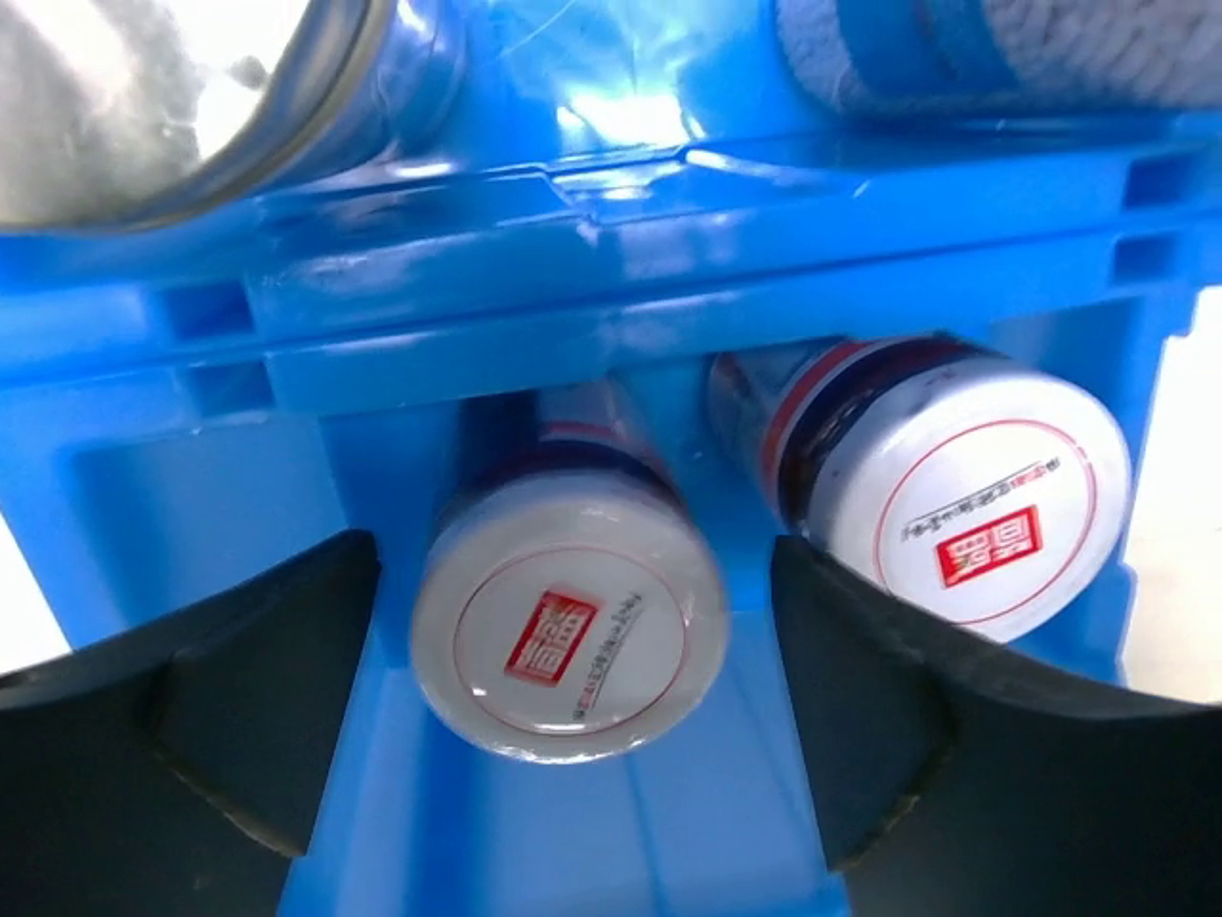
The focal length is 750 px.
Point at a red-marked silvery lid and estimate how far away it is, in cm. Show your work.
Position in the image: (568, 621)
Edge pixels: (415, 617), (726, 617)
Size in the image = 726 − 415 = 311 px
Real size ≈ 5.5 cm
Distance = focal length × real size / size in the image = 750 × 5.5 / 311 = 13.3 cm
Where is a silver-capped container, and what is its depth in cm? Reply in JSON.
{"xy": [189, 96], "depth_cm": 5.2}
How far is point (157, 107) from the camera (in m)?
0.053
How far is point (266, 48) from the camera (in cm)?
5.2
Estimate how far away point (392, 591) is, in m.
0.241
